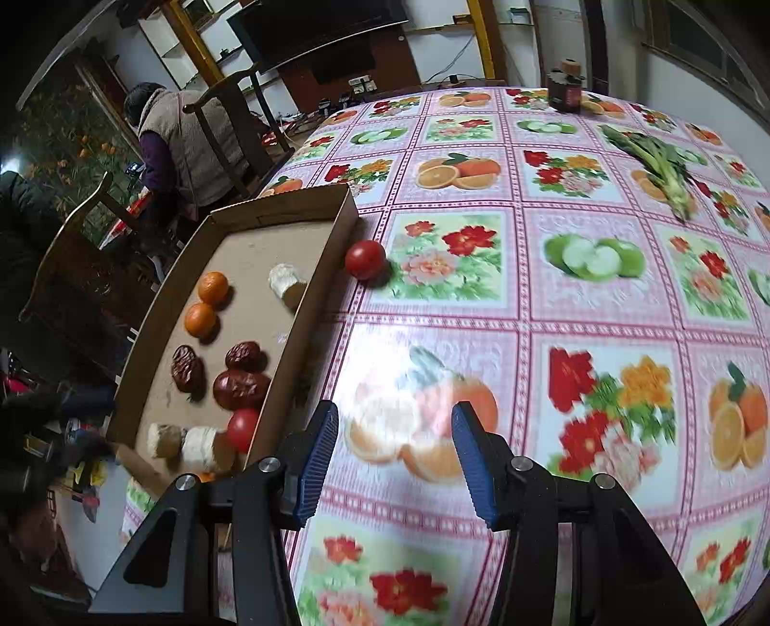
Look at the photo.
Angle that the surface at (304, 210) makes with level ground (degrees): 81
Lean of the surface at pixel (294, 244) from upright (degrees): 86
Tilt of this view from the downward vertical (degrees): 37
